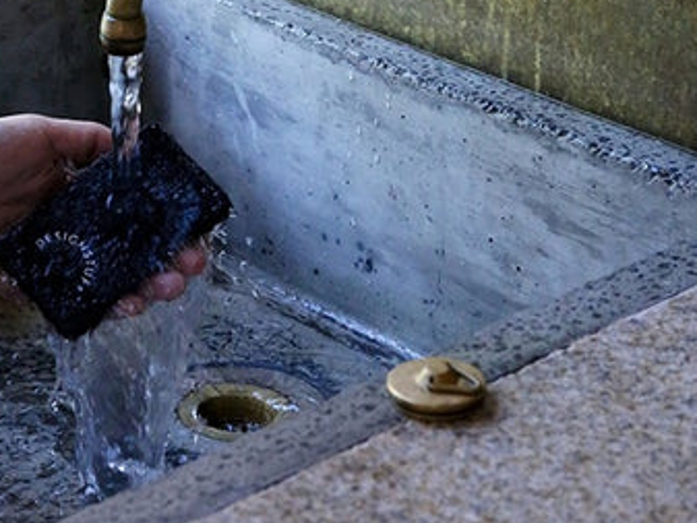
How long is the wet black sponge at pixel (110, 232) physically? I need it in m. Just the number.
0.10
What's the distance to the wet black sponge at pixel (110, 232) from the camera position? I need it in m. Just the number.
1.45
